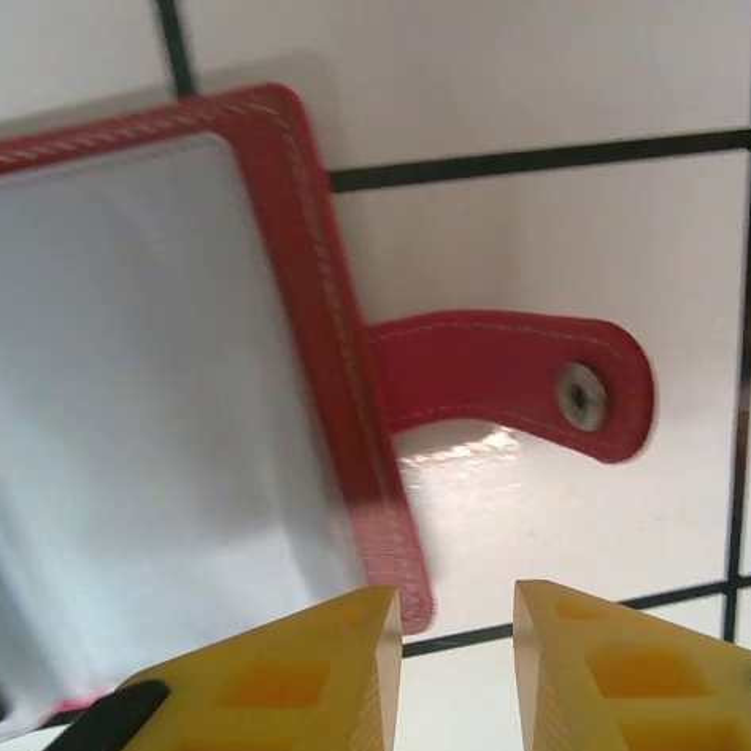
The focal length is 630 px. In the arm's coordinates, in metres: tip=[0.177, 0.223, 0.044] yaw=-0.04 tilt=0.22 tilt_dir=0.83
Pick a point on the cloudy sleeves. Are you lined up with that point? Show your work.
Cloudy sleeves: at (127, 365)
Where the gripper would land: (429, 503)
Error right in the image ≈ -0.050 m
Error up in the image ≈ 0.034 m
Image right, in the arm's axes = (cos(yaw), sin(yaw)) = (cos(-0.04), sin(-0.04)) = (0.999, -0.040)
Image up, in the arm's axes = (-sin(yaw), cos(yaw)) = (0.040, 0.999)
Move = error right × image right + error up × image up = -0.050 × (0.999, -0.040) + 0.034 × (0.040, 0.999) = (-0.049, 0.036) m
Target = tip + move = (0.177, 0.223) + (-0.049, 0.036) = (0.128, 0.259) m
Length of the move = √((-0.049)² + 0.036²) = 0.061 m
Lined up (within 0.02 m)? 0.061 ≥ 0.02, so no
